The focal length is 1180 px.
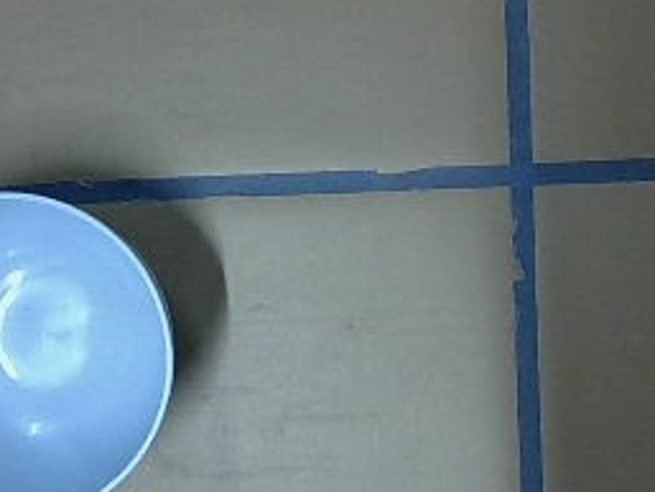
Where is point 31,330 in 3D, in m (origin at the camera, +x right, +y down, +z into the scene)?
(-0.132, 0.037, 0.543)

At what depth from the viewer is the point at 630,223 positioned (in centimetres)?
51.3

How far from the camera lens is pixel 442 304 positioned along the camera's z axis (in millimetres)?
525

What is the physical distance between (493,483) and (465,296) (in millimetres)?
85

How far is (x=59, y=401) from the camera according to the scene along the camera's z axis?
544 millimetres

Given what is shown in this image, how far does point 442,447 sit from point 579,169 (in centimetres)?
13.8

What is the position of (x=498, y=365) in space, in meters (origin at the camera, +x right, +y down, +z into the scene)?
(0.076, 0.053, 0.526)

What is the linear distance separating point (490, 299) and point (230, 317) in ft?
0.38

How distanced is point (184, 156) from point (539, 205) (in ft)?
0.52

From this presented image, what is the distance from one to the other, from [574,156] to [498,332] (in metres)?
0.09

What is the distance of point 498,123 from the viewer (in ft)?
1.69

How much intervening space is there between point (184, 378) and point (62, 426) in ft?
0.19

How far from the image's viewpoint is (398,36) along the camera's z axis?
51.4 cm

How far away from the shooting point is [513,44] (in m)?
0.51

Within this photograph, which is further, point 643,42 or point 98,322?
point 98,322

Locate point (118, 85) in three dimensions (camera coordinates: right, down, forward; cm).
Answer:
(-9.3, -7.2, 53.0)

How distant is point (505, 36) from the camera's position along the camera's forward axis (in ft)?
1.67

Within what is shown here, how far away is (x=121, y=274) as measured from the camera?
523 millimetres

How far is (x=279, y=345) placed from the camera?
536mm
